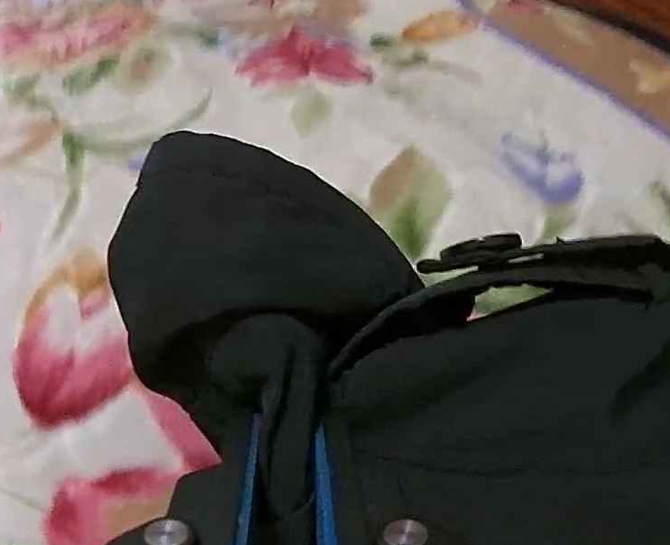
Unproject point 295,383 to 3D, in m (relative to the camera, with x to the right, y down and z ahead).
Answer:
(-0.008, 0.024, 0.117)

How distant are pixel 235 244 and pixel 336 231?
27 mm

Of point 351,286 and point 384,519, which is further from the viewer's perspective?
point 351,286

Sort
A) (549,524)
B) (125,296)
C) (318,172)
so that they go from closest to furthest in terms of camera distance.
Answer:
(549,524) → (125,296) → (318,172)

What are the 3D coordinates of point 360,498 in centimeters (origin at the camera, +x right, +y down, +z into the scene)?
(0.4, 3.5, 8.3)

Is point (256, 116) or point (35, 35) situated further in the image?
point (35, 35)

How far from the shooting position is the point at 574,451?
0.121 metres

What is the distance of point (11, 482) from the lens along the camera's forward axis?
0.194m

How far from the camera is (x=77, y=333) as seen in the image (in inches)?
10.15

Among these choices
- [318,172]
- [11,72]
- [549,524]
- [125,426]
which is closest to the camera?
[549,524]

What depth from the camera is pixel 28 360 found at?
242mm

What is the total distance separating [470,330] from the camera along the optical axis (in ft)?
0.465

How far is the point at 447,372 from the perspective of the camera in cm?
13.4

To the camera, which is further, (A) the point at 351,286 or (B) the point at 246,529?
(A) the point at 351,286

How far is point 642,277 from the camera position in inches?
5.93

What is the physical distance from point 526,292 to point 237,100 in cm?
35.1

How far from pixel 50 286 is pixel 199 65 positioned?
29.9 centimetres

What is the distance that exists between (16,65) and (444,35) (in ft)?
1.573

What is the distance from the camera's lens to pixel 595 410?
0.411 ft

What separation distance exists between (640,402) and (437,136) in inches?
12.31

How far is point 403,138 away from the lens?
15.84 inches

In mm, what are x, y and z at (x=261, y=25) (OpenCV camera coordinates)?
(-80, -283, 591)

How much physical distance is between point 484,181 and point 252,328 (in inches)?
11.09
